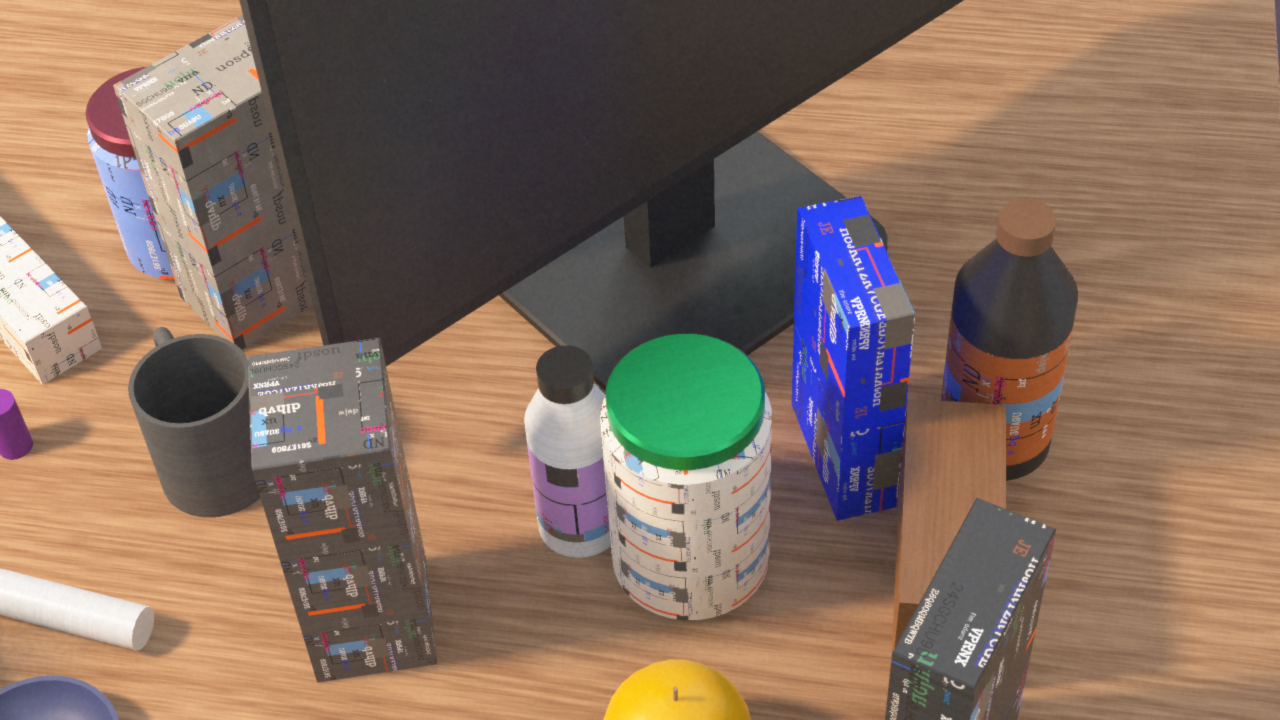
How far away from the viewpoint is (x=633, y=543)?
107.7 centimetres

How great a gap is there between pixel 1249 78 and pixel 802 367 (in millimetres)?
446

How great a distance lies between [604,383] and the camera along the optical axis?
1.223 metres

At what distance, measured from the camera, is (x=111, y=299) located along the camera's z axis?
1295mm

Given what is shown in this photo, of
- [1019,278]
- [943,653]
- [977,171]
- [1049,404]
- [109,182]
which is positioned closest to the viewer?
[943,653]

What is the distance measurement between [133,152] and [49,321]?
11.7cm

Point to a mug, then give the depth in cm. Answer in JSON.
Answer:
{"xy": [205, 448], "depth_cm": 113.1}

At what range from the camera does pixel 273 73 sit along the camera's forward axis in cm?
95.0

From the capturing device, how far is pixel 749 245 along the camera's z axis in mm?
1291

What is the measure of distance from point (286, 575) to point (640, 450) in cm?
19.2

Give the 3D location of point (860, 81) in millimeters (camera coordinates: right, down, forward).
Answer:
(154, -195, 1402)

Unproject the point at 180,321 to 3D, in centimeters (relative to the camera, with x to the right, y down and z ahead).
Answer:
(-29.3, -2.5, 128.0)

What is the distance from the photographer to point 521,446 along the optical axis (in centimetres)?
120.4

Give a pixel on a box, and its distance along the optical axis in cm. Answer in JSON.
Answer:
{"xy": [341, 507], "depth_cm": 98.8}

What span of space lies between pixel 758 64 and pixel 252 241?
324mm

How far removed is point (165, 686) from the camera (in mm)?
1105

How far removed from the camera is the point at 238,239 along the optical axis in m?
1.202

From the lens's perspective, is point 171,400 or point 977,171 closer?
point 171,400

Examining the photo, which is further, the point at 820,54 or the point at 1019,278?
the point at 820,54
